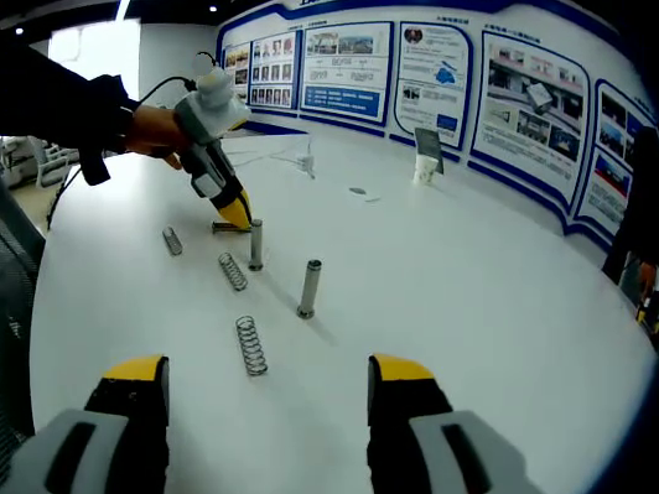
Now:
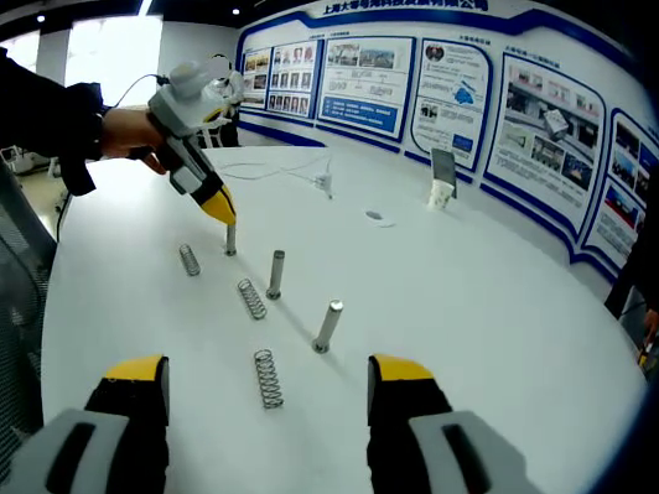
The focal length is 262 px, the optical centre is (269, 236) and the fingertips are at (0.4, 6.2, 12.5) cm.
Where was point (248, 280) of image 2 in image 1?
[228, 253]
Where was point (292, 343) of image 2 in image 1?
[275, 311]
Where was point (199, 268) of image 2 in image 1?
[181, 248]
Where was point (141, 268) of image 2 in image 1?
[127, 252]
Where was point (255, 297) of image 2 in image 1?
[236, 270]
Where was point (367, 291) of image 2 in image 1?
[353, 263]
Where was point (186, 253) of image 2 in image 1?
[169, 235]
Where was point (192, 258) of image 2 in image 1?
[175, 239]
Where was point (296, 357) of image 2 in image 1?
[280, 325]
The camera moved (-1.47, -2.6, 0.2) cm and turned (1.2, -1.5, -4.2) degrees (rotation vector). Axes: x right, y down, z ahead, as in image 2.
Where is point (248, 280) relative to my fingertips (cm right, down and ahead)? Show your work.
Match in image 1: (228, 253)
Lens distortion: small
With the camera's turn undone = (228, 253) rotated by (-1.2, 1.5, 4.2) degrees = (234, 256)
Shift in y = 256 - 280 = -24 px
Pixels from centre = 256 - 236 = 20 px
Depth = (focal length * move down - pixels from centre * move ahead) / shift = (262 * (-2.6) - 20 * 0.2) / (-24) = (-681.2 - 4) / (-24) = -685.2 / (-24) = 28.6 cm
Right of the camera = (x - centre x) * depth / focal length = (248 - 269) * 28.6 / 262 = -2.3 cm
Down from the camera = (y - centre y) * depth / focal length = (280 - 236) * 28.6 / 262 = 4.8 cm
From the fingertips = (right, down, depth) - fingertips = (-2.3, 4.8, 28.6) - (0.4, 6.2, 12.5) = (-2.7, -1.4, 16.1) cm
Between the fingers? no
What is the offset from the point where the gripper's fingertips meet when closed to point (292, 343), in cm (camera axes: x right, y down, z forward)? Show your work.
Match in image 1: (275, 311)
Lens distortion: too large to triangulate
Depth ≈ 23.2 cm
Right of the camera ≈ 2.2 cm
Down from the camera ≈ 10.1 cm
From the fingertips = (right, down, depth) - fingertips = (2.2, 10.1, 23.2) - (0.4, 6.2, 12.5) = (1.8, 3.9, 10.7) cm
Between the fingers? no
